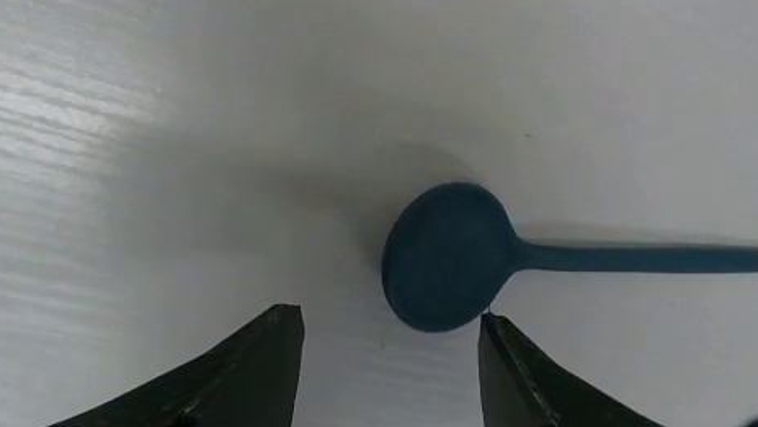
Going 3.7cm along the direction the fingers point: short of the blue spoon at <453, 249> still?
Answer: No
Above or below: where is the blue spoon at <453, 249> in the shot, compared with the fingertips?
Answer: Above
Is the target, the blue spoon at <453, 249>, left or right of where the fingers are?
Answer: Right
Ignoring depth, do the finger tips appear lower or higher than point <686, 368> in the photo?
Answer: Higher
